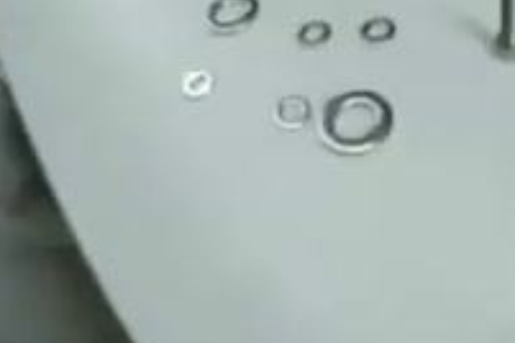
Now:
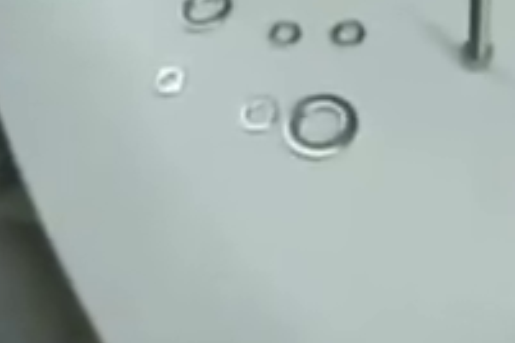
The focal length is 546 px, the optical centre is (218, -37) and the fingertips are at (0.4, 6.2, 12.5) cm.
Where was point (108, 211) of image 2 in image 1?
[140, 219]
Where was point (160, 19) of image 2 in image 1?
[185, 24]
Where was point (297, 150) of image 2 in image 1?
[332, 146]
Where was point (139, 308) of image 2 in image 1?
[174, 316]
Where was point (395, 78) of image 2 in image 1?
[429, 72]
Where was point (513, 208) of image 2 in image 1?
out of view
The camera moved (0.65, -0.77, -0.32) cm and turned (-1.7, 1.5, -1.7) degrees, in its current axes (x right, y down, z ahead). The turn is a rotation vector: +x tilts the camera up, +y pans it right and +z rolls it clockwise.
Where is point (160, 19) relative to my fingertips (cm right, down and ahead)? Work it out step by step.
In image 1: (185, 24)
Lens distortion: small
Without the rotation = (185, 24) rotated by (1.7, -1.5, 1.7) degrees = (169, 7)
Shift in y = 7 - 19 = -12 px
Pixels from centre = 7 - (-37) = 44 px
Depth = (focal length × move down - pixels from centre × move ahead) / shift = (546 × (-0.77) - 44 × (-0.32)) / (-12) = (-420.42 - (-14.08)) / (-12) = -406.34 / (-12) = 33.9 cm
Right of the camera = (x - centre x) × depth / focal length = (160 - 218) × 33.9 / 546 = -3.6 cm
Down from the camera = (y - centre y) × depth / focal length = (19 - (-37)) × 33.9 / 546 = 3.5 cm
From the fingertips = (right, down, depth) - fingertips = (-3.6, 3.5, 33.9) - (0.4, 6.2, 12.5) = (-4.0, -2.7, 21.4) cm
If I closed now, would that point be between the fingertips? no
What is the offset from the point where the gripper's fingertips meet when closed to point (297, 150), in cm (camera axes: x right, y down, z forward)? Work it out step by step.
In image 1: (332, 146)
Lens distortion: too large to triangulate
Depth ≈ 23.7 cm
Right of the camera ≈ 3.6 cm
Down from the camera ≈ 8.5 cm
From the fingertips = (right, down, depth) - fingertips = (3.6, 8.5, 23.7) - (0.4, 6.2, 12.5) = (3.2, 2.3, 11.2) cm
If I closed now, would that point be between the fingertips? no
